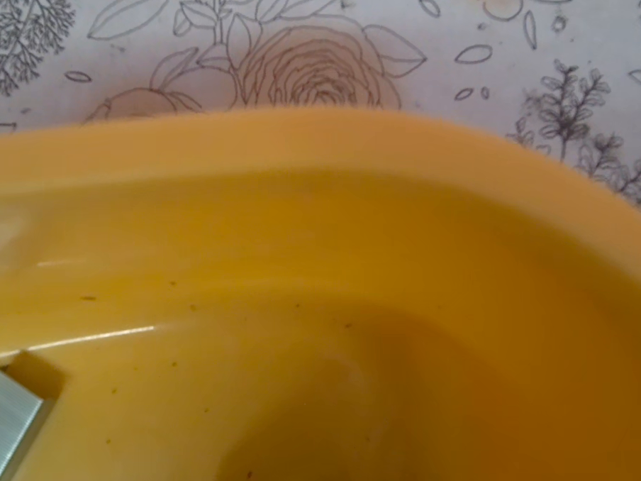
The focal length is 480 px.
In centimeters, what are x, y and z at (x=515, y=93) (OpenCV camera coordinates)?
(4.5, -3.2, 11.7)

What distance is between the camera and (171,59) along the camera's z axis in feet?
0.364

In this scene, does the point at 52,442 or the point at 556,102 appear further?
the point at 556,102

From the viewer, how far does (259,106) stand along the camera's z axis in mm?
111

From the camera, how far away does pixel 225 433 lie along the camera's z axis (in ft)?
0.321

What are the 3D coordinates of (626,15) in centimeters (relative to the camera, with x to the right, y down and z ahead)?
(7.3, -5.0, 12.2)

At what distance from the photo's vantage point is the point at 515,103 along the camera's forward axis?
4.59 inches

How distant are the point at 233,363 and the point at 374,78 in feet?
0.227

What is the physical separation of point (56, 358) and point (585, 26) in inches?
5.54

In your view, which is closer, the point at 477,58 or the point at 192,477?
the point at 192,477

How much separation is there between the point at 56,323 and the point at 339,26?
89 millimetres

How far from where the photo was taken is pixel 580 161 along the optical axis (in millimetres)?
116

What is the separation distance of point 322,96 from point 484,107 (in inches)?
1.50

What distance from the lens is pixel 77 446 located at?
0.311 feet

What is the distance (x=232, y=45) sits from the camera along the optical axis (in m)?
0.113

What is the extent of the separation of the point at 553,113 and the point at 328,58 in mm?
54

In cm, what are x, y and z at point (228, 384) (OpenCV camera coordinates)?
(-2.0, 2.8, 9.9)

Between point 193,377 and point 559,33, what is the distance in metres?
0.113

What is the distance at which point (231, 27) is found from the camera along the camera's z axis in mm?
113

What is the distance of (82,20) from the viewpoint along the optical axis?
11.0cm

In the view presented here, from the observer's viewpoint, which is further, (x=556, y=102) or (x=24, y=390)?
(x=556, y=102)
